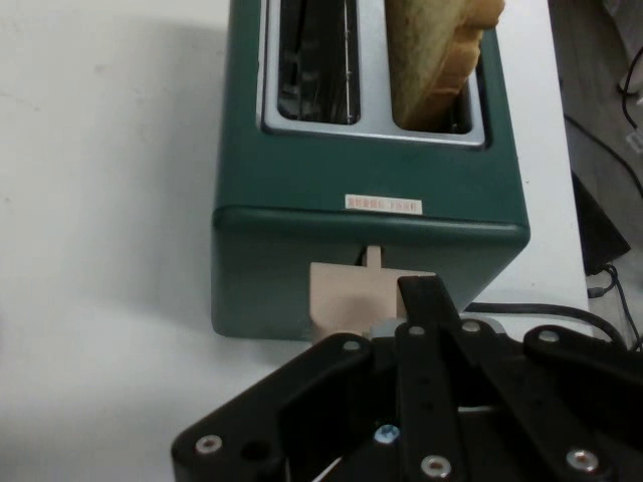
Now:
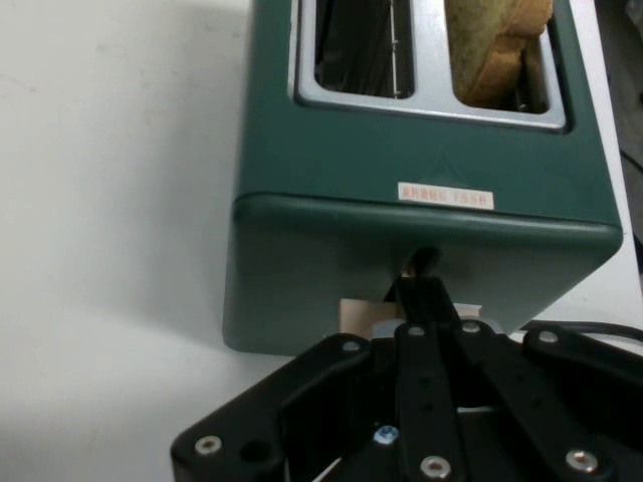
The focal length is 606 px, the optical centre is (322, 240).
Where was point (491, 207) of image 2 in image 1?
[420, 212]
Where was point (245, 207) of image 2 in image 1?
[222, 217]
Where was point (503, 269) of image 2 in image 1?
[436, 261]
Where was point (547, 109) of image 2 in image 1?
[469, 130]
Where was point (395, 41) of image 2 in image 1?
[348, 72]
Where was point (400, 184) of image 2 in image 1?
[346, 196]
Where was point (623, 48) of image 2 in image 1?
[601, 40]
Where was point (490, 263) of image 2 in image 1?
[424, 257]
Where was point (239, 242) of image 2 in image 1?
[219, 245]
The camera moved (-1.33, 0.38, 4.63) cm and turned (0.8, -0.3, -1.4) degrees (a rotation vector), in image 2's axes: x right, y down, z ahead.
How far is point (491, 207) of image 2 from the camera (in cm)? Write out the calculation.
Same point in image 1: (420, 212)
Lens distortion: small
Corrected for the turn = (420, 212) rotated by (-0.8, 0.3, 1.4) degrees = (424, 223)
Shift in x = 424 - 491 = -67 px
Pixels from centre = 424 - 322 = 102 px
Depth = (focal length * move right - pixels from centre * move ahead) / shift = (606 * (-1.33) - 102 * 4.63) / (-67) = (-805.98 - 472.26) / (-67) = -1278.24 / (-67) = 19.1 cm
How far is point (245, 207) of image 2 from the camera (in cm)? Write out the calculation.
Same point in image 1: (222, 217)
Lens distortion: small
Corrected for the turn = (222, 217) rotated by (-0.8, 0.3, 1.4) degrees = (226, 223)
Shift in x = 226 - 245 = -19 px
Pixels from centre = 226 - 322 = -96 px
Depth = (focal length * move right - pixels from centre * move ahead) / shift = (606 * (-1.33) - (-96) * 4.63) / (-19) = (-805.98 - (-444.48)) / (-19) = -361.5 / (-19) = 19.0 cm
